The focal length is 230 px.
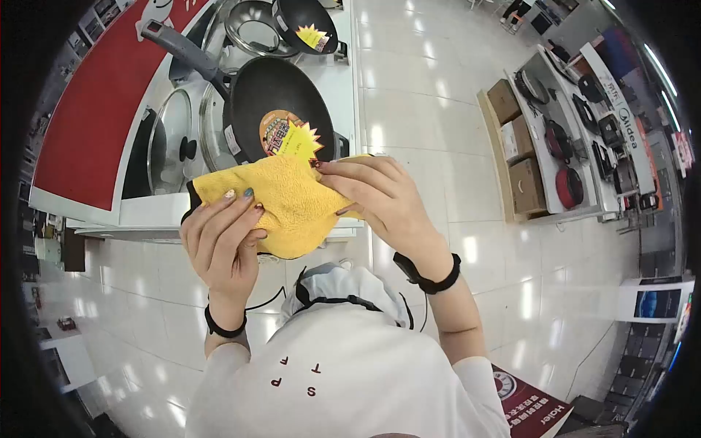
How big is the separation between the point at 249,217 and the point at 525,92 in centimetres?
236.5

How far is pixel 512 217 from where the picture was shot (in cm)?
172.8

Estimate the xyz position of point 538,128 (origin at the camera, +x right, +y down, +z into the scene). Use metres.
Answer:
(1.526, -0.780, 1.343)

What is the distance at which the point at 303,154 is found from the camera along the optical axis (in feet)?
1.770

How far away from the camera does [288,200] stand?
19.1cm

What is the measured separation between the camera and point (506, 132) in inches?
66.80

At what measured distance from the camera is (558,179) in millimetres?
1264

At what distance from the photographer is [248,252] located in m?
0.207

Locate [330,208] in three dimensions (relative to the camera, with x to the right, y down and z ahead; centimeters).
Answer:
(-2.7, -1.0, 20.4)

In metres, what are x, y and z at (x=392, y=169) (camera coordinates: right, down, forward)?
(0.036, -0.055, 0.240)

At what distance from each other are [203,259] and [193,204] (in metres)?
0.062

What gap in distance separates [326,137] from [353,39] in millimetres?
606

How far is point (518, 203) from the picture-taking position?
1.617 metres

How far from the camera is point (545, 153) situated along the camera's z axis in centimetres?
131.0

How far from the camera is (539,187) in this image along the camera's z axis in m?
1.369

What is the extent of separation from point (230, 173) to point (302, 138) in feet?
1.279
